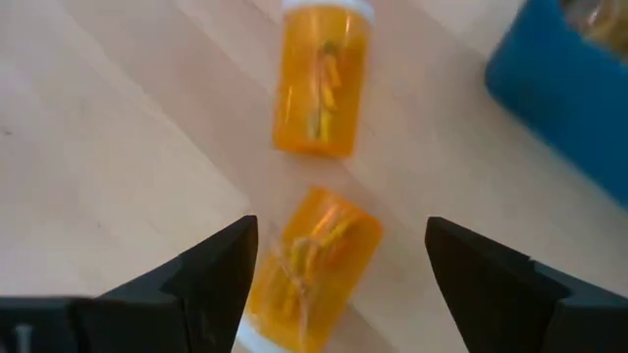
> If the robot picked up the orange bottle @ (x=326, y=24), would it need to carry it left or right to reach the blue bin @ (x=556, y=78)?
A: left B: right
B
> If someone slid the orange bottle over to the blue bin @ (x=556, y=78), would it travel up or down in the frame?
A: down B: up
A
